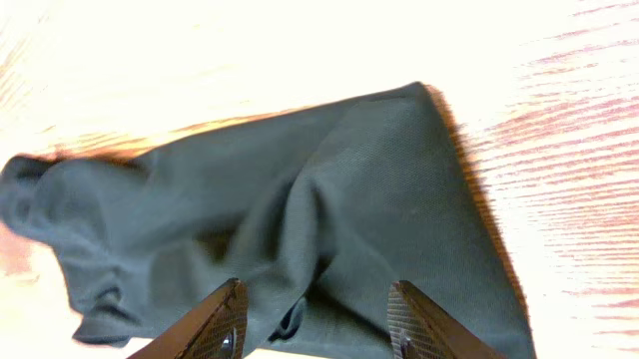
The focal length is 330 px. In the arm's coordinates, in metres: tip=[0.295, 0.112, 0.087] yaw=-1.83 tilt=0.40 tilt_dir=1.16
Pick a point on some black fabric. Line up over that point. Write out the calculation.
Black fabric: pixel (310, 202)
Going straight down, the gripper lands at: (381, 191)
Gap right in the image ≈ -0.039 m
Gap up in the image ≈ -0.011 m
Image right, in the arm's axes = (cos(yaw), sin(yaw)) = (cos(-1.83), sin(-1.83)) = (-0.256, -0.967)
Image up, in the arm's axes = (-sin(yaw), cos(yaw)) = (0.967, -0.256)
Move = gap right × image right + gap up × image up = -0.039 × (-0.256, -0.967) + (-0.011) × (0.967, -0.256) = (-0.001, 0.041) m
Goal = tip + move = (0.295, 0.112) + (-0.001, 0.041) = (0.294, 0.153) m
Distance to move = √((-0.001)² + 0.041²) = 0.041 m
Lined up to begin with (within 0.02 m)? 0.041 ≥ 0.02, so no
